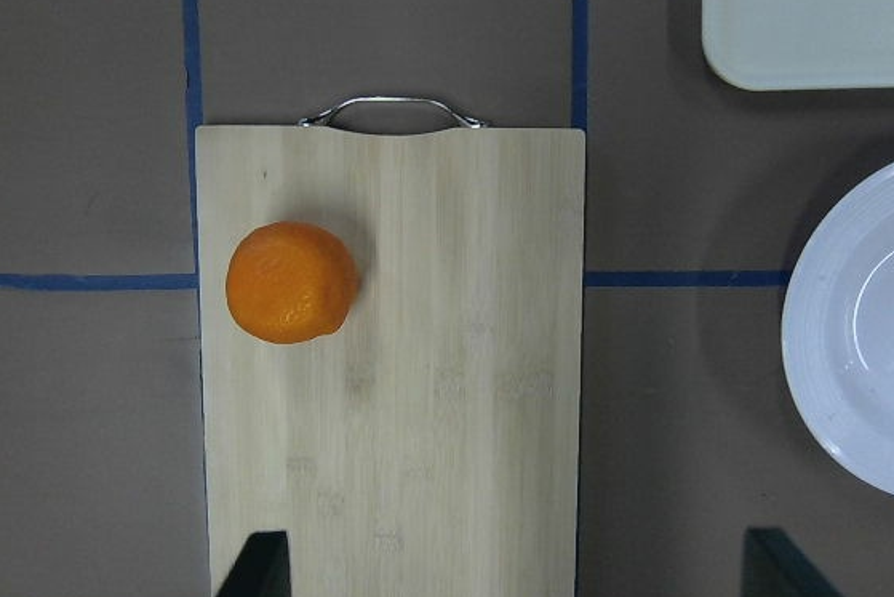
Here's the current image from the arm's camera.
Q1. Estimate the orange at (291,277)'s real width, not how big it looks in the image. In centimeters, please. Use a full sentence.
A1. A gripper closing on the orange at (291,277) needs an opening of about 6.9 cm.

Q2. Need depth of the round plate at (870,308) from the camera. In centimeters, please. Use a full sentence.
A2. In camera coordinates, the round plate at (870,308) has a depth of 44.1 cm.

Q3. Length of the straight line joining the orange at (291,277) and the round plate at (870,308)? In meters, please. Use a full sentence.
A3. The 3D distance between the orange at (291,277) and the round plate at (870,308) comes to 0.338 m.

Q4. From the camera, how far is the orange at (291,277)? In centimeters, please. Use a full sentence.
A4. The camera is separated from the orange at (291,277) by 38.2 cm.

